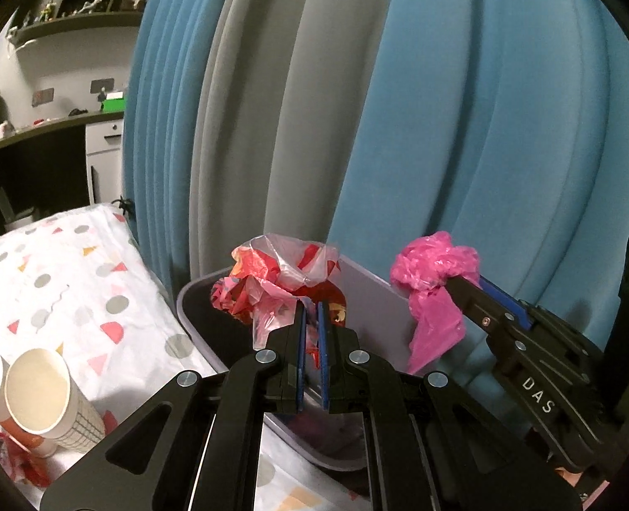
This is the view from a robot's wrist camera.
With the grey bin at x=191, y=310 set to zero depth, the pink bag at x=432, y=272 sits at -3.3 inches.
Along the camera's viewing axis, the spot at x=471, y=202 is 9.1 inches out.
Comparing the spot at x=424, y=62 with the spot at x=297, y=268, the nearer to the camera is the spot at x=297, y=268.
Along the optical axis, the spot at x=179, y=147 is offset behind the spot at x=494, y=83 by 8.9 inches.
